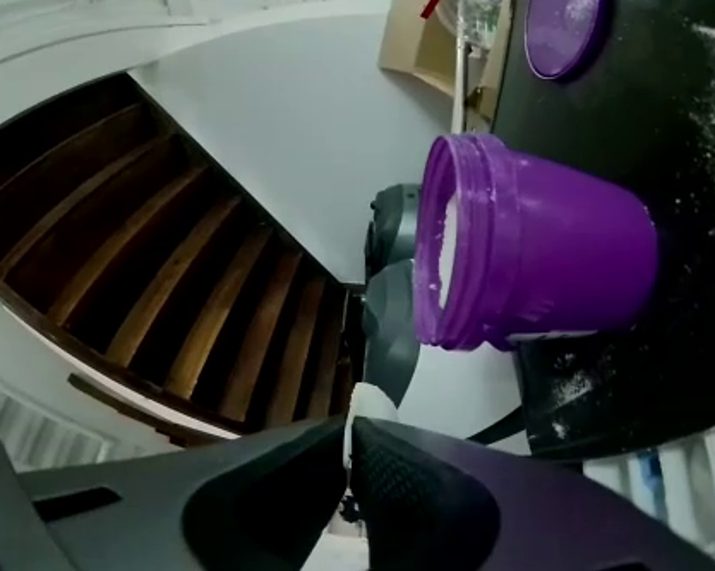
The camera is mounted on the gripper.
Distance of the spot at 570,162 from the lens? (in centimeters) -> around 22.0 centimeters
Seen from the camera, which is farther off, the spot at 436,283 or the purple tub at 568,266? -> the spot at 436,283
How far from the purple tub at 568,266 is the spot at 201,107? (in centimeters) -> around 173.5 centimeters
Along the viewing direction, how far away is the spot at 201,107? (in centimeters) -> around 115.4 centimeters
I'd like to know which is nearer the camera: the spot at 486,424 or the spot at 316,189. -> the spot at 486,424
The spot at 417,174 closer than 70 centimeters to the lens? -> no
